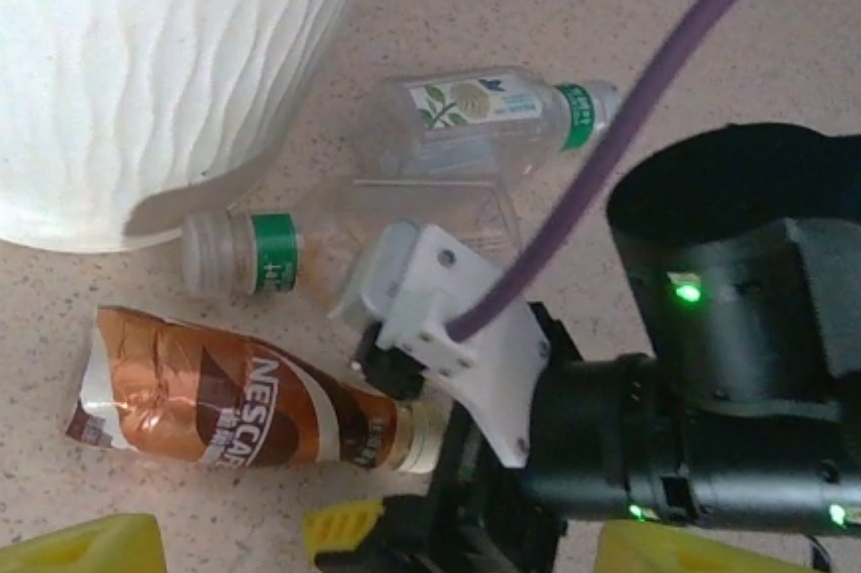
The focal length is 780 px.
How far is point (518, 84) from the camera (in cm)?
42.6
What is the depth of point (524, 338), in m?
0.264
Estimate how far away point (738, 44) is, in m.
0.604
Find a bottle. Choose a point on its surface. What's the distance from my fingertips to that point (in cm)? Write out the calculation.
Where the fingertips would meet: at (377, 559), depth ≈ 9.3 cm
Bottle: at (302, 248), depth ≈ 35.4 cm
Forward = object depth - fingertip depth = 35.4 - 9.3 = 26.1 cm
Right of the fingertips ≈ -3.1 cm
Down from the fingertips ≈ -4.7 cm
Straight-line distance = sqrt(forward^2 + right^2 + down^2) = sqrt(26.1^2 + (-3.1)^2 + (-4.7)^2) = 26.7 cm
